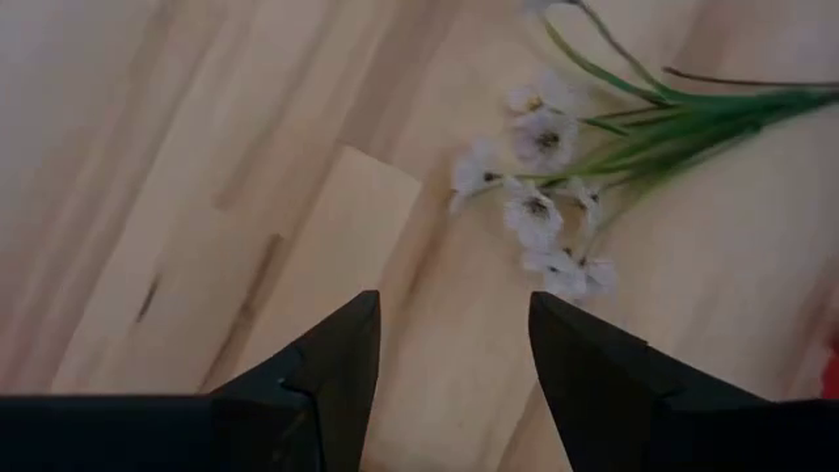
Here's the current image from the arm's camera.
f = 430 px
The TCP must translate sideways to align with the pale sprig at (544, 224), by 0.050 m to the right.
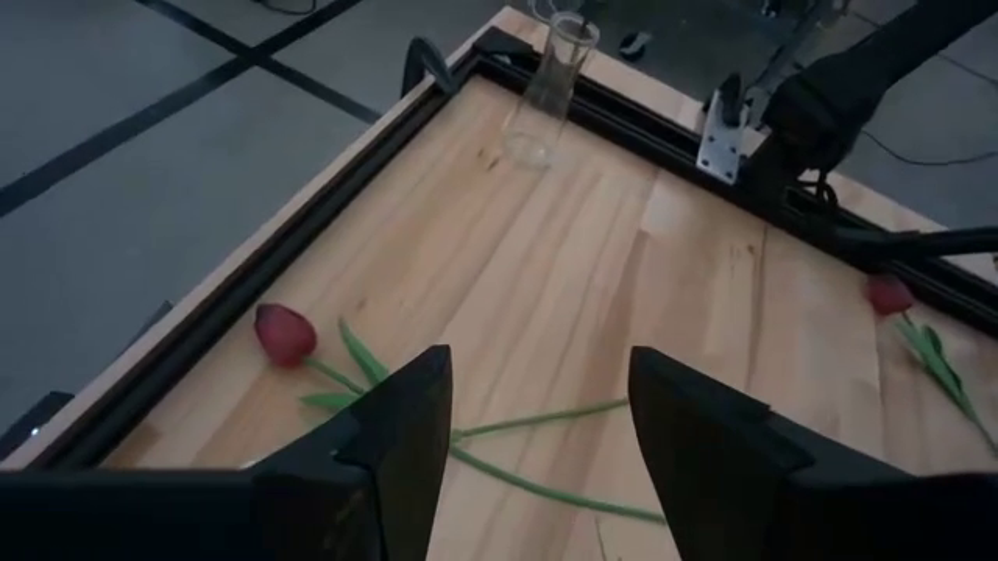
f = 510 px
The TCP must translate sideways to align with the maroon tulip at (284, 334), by 0.156 m to the left.
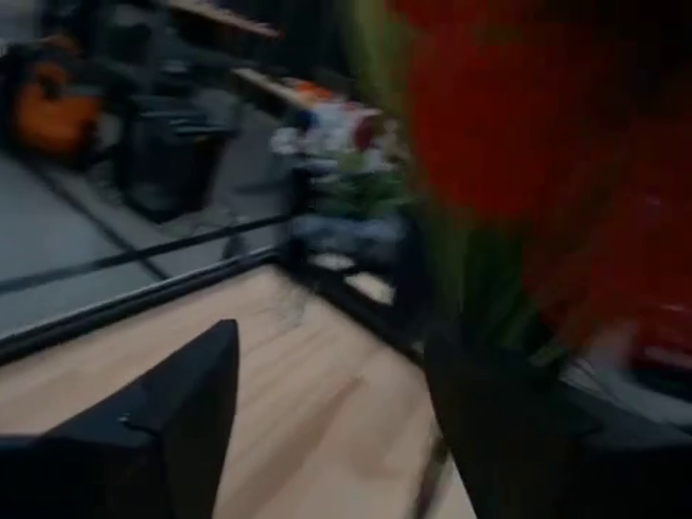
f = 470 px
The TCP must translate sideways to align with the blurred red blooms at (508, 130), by 0.023 m to the right.
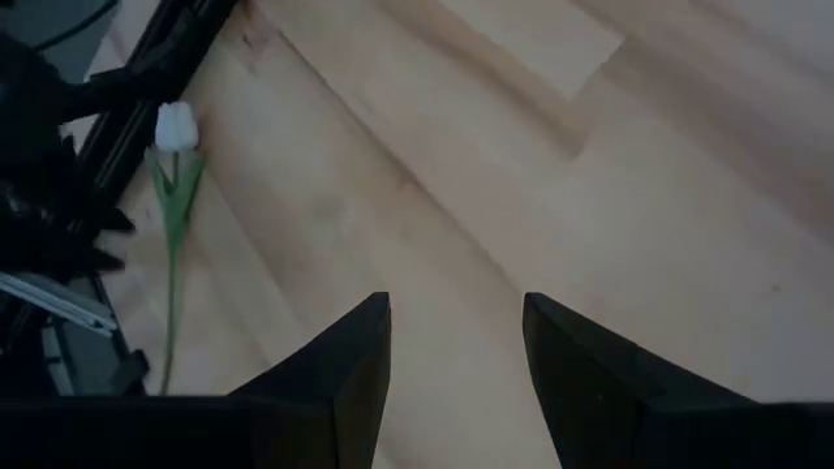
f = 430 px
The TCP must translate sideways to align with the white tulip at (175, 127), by 0.226 m to the left.
